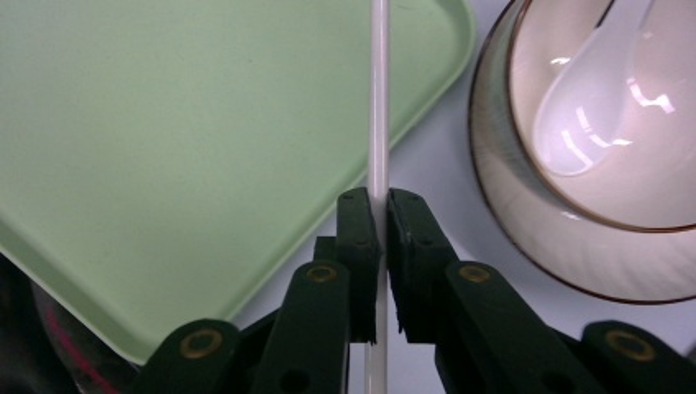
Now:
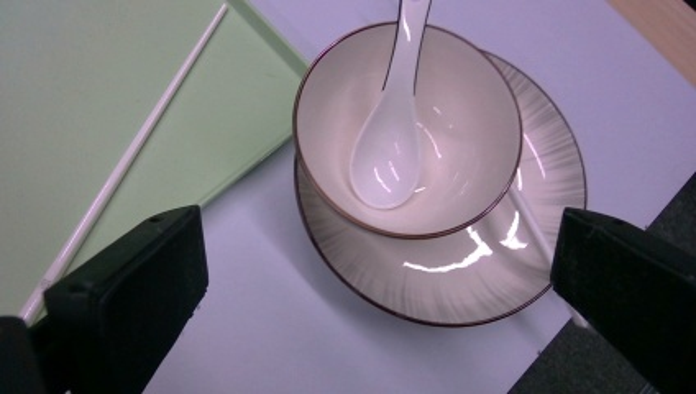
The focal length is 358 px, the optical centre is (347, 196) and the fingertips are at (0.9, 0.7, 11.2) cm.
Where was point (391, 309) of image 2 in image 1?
[573, 284]
